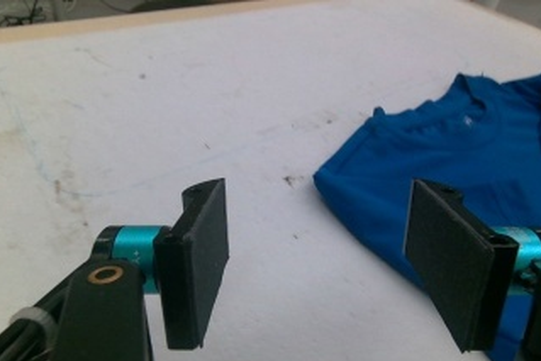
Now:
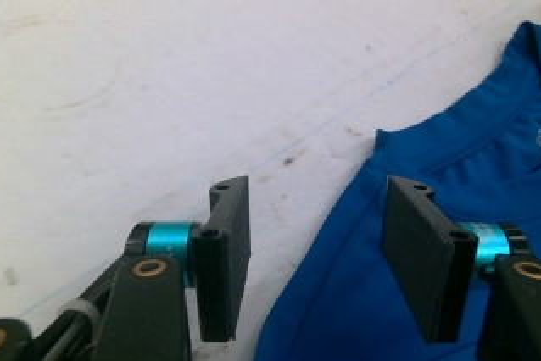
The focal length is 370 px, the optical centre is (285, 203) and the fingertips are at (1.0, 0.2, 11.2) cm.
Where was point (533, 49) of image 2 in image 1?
[465, 87]
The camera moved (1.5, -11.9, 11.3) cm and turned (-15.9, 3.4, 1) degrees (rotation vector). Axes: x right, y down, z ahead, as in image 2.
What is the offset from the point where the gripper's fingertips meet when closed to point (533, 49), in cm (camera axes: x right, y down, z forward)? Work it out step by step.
Same point in image 1: (465, 87)
Lens distortion: small
With the camera's turn undone = (465, 87) rotated by (15.9, -3.4, -1) degrees = (458, -38)
Parallax in y = -38 − 49 = -87 px
Pixels from centre = -38 − 203 = -241 px
Depth = (focal length × move down − pixels from centre × move ahead) ÷ parallax = (370 × (-11.9) − (-241) × 11.3) ÷ (-87) = (-4403 − (-2723.3)) ÷ (-87) = -1679.7 ÷ (-87) = 19.3 cm
Right of the camera ≈ 13.1 cm
Down from the camera ≈ -8.1 cm
Offset = (right, down, depth) − fingertips = (13.1, -8.1, 19.3) − (1.0, 0.2, 11.2) = (12.1, -8.3, 8.1) cm
Is that point where the fingertips would close? no
